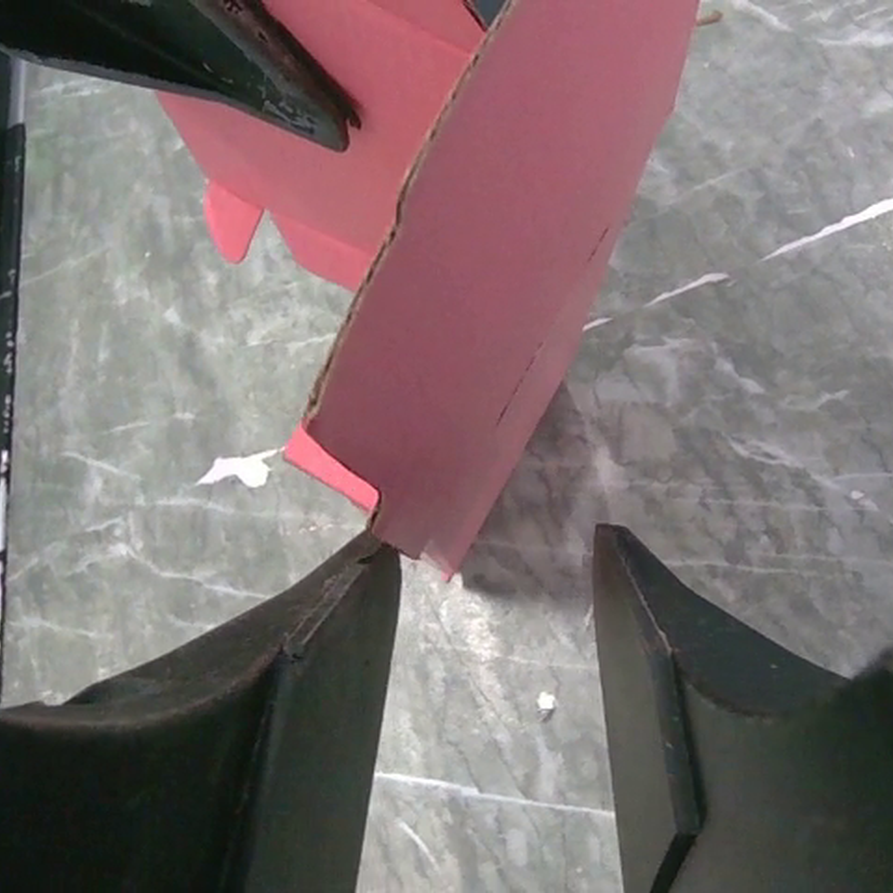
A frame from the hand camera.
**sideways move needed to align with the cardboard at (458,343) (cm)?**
Left 0.5 cm

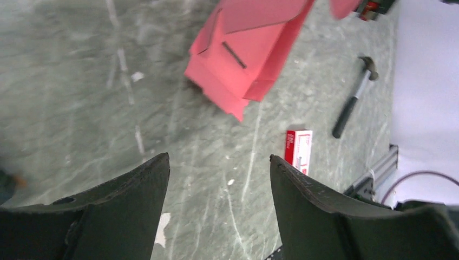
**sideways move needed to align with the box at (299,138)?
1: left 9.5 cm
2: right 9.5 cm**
2

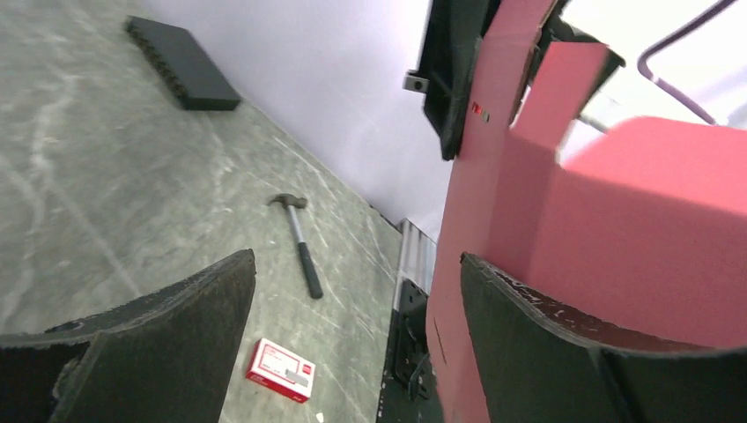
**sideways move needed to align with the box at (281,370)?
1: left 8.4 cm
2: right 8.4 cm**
1

